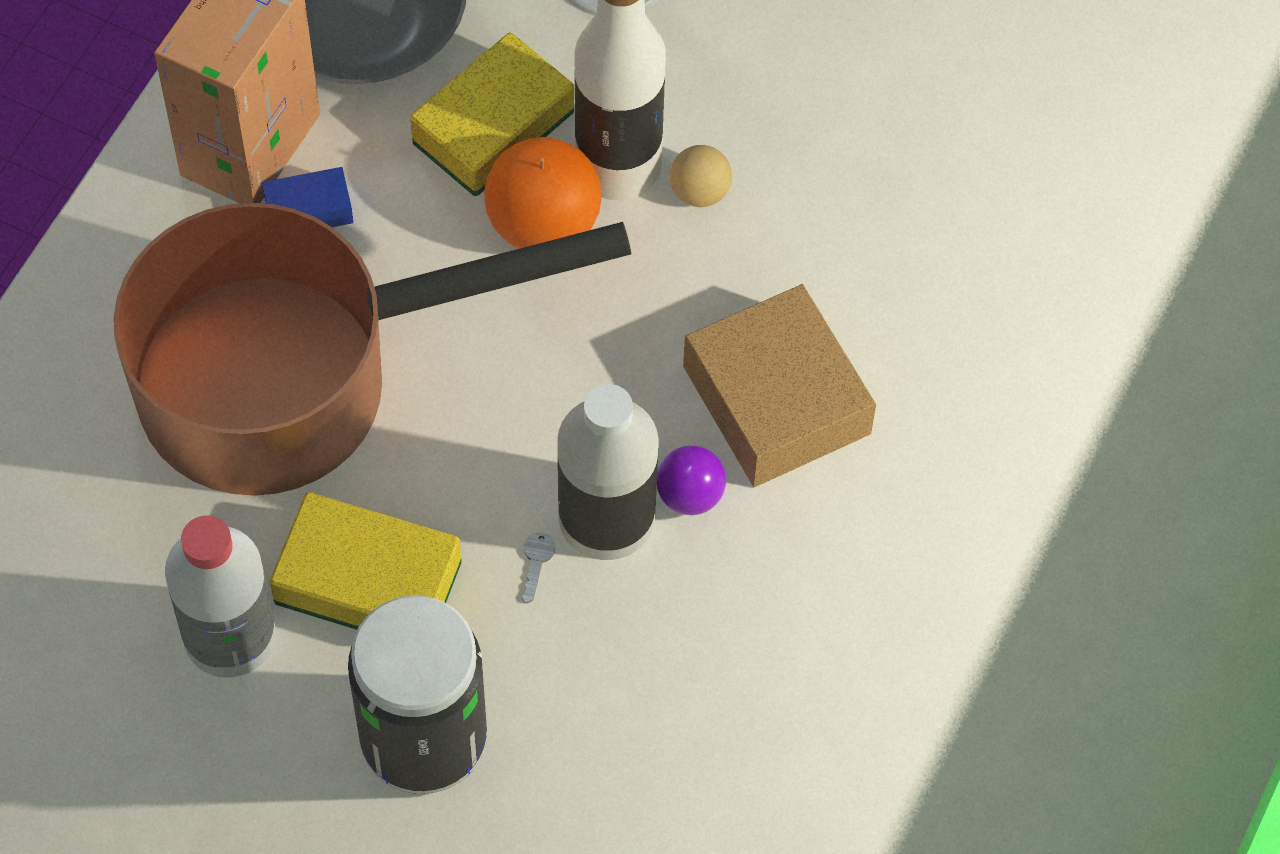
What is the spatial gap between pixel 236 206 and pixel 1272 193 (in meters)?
0.72

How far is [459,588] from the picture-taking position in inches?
83.41

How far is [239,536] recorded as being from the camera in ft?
6.59

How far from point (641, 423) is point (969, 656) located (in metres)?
0.27

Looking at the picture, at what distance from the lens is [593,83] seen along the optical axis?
2132mm

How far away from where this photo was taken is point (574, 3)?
2323 mm

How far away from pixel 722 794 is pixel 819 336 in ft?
1.03

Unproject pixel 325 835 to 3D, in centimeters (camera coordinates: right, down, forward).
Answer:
(-19.7, 25.6, 204.1)

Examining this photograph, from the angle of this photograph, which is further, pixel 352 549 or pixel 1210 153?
pixel 1210 153

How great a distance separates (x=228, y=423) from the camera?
2166mm

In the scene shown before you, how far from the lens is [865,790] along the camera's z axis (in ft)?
6.76

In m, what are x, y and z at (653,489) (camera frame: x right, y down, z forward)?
(0.009, 0.040, 2.080)

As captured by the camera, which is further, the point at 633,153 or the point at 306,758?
the point at 633,153

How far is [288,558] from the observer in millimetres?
2088

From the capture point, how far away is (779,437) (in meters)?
2.12

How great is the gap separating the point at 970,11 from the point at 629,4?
357 mm
